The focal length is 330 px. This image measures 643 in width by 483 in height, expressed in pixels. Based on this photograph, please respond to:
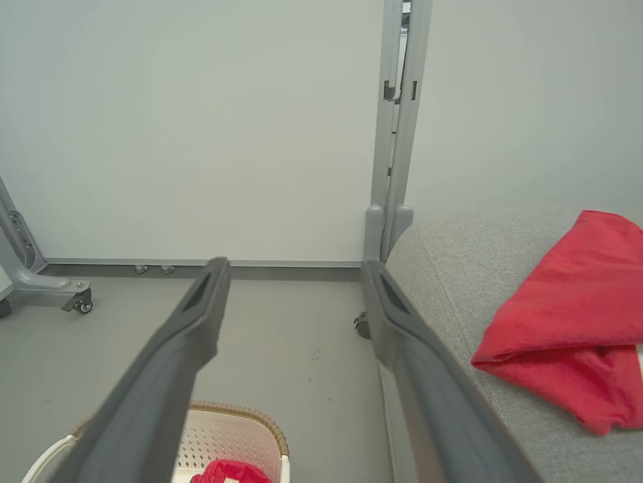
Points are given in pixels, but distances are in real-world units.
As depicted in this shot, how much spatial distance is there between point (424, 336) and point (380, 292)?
0.019m

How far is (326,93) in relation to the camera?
0.669m

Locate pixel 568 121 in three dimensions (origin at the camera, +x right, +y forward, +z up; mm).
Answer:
(488, 696, 239)

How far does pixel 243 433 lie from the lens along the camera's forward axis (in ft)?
1.444

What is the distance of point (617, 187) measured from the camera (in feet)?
2.510

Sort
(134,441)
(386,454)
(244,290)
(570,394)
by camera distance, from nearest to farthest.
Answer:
1. (134,441)
2. (570,394)
3. (386,454)
4. (244,290)

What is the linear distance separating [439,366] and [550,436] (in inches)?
8.93

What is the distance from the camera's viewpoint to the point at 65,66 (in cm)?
62.3

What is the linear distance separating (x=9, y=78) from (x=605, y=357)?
1063 mm

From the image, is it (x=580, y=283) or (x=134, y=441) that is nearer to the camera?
(x=134, y=441)

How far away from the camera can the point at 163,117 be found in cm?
68.2

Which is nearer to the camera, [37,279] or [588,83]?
[588,83]

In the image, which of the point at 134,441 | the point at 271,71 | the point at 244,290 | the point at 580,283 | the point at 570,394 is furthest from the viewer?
the point at 244,290

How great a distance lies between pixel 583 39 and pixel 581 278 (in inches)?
22.90

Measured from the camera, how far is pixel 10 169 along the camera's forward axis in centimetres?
73.3

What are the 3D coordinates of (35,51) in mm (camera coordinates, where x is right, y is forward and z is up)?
(-603, 605, 404)

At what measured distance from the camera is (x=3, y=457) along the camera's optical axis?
1.590 feet

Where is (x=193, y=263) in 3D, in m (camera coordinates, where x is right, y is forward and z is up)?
(-0.354, 0.875, -0.061)

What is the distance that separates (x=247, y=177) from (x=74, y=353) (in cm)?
57.1

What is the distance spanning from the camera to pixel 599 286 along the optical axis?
0.865 feet

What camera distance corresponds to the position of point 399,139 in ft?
2.355

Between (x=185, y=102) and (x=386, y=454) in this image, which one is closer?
(x=386, y=454)

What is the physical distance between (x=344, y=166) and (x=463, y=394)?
2.318 ft
